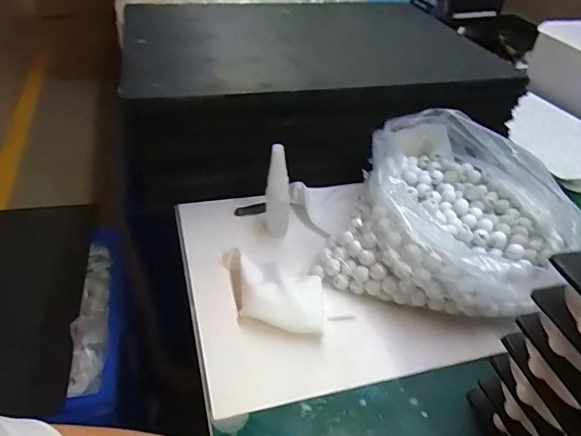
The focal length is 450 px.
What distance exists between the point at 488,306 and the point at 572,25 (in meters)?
0.766

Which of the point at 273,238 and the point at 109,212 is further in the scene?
the point at 109,212

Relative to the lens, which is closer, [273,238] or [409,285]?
[409,285]

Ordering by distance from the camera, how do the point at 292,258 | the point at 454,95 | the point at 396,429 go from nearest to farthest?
1. the point at 396,429
2. the point at 292,258
3. the point at 454,95

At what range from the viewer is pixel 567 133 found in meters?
0.749

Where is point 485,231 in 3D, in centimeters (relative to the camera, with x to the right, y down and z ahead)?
(20.1, 1.4, 46.8)

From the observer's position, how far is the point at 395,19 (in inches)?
32.14

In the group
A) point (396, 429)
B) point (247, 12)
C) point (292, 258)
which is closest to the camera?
point (396, 429)

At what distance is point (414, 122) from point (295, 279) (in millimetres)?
248

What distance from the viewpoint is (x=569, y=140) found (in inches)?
28.62

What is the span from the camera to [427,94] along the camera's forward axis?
22.16 inches

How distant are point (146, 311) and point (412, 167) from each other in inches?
31.23

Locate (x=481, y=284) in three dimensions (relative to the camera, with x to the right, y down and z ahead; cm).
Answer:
(17.5, 6.2, 41.5)

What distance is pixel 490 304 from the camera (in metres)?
0.417

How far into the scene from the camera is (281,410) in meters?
0.357

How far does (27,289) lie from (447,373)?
861 mm

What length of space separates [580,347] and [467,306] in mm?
154

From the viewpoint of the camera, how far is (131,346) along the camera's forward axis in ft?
3.699

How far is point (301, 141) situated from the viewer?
0.556 m

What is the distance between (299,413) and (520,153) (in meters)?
0.325

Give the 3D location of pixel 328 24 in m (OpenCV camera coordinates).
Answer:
(0.064, -0.329, 0.793)

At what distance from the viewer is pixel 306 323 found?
40.6 cm

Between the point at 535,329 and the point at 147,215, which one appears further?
the point at 147,215
